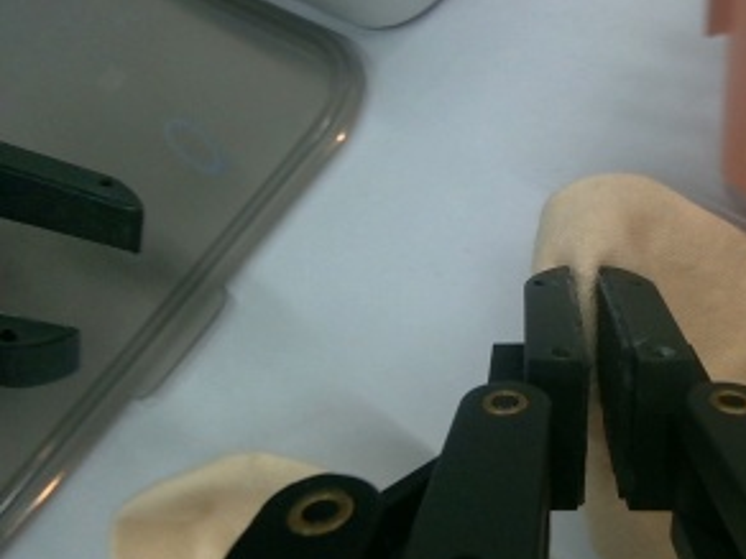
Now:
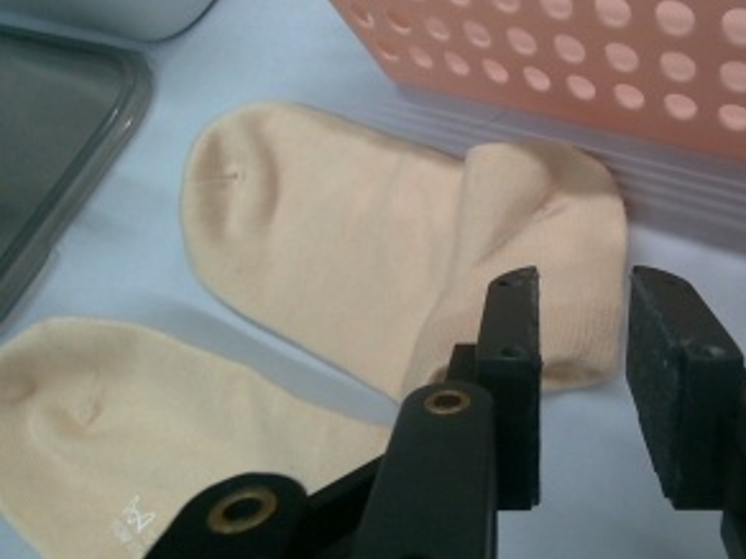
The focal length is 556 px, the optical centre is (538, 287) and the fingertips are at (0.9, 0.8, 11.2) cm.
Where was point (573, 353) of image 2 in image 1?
out of view
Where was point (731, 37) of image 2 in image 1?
out of view
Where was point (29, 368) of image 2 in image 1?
[212, 495]
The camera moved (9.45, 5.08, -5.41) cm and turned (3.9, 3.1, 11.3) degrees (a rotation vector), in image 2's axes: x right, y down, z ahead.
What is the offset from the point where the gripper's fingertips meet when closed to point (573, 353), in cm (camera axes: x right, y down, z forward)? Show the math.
Match in image 1: out of view, so can't triangulate
Depth ~ 14.9 cm
Right of the camera = (x - centre x) * depth / focal length = (573 - 538) * 14.9 / 556 = 0.9 cm
Down from the camera = (y - centre y) * depth / focal length = (353 - 287) * 14.9 / 556 = 1.8 cm
Offset = (right, down, depth) - fingertips = (0.9, 1.8, 14.9) - (0.9, 0.8, 11.2) = (0.0, 1.0, 3.7) cm
Between the fingers? no
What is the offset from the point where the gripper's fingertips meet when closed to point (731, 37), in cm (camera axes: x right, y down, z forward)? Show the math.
Match in image 1: out of view, so can't triangulate
Depth ~ 12.2 cm
Right of the camera = (x - centre x) * depth / focal length = (731 - 538) * 12.2 / 556 = 4.2 cm
Down from the camera = (y - centre y) * depth / focal length = (37 - 287) * 12.2 / 556 = -5.5 cm
Offset = (right, down, depth) - fingertips = (4.2, -5.5, 12.2) - (0.9, 0.8, 11.2) = (3.3, -6.3, 1.0) cm
Between the fingers? no
